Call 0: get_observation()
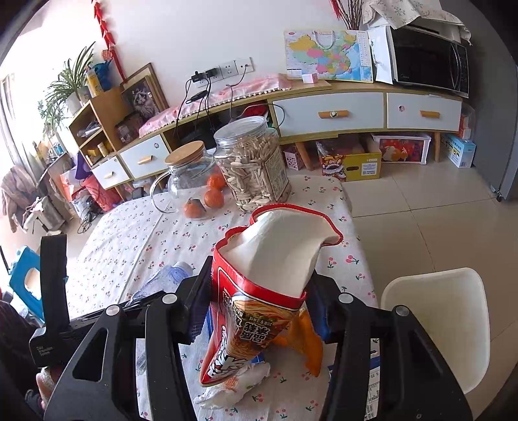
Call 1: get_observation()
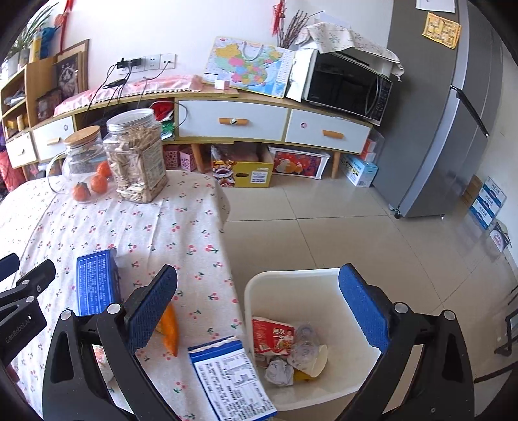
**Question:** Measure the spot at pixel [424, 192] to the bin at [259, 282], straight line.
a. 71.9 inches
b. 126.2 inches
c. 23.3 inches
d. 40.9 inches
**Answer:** d. 40.9 inches

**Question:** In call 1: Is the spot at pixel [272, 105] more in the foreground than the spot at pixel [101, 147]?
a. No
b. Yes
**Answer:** a. No

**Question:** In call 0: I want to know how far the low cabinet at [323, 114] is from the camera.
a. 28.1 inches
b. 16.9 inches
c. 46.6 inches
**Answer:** a. 28.1 inches

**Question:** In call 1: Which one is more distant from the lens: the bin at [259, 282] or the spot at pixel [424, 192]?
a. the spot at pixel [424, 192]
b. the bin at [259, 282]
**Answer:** a. the spot at pixel [424, 192]

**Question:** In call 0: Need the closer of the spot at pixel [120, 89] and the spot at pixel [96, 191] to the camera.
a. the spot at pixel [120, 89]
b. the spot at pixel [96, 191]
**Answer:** a. the spot at pixel [120, 89]

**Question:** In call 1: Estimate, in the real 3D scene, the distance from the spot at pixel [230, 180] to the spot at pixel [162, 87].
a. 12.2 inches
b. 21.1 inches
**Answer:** b. 21.1 inches

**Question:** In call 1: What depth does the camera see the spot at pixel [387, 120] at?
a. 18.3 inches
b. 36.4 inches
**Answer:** b. 36.4 inches

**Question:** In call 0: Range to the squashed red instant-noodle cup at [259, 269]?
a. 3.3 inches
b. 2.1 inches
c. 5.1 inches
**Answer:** a. 3.3 inches

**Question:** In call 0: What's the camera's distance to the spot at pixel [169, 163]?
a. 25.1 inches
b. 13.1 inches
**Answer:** b. 13.1 inches

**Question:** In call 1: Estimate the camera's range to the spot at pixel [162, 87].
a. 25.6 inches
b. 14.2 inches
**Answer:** a. 25.6 inches

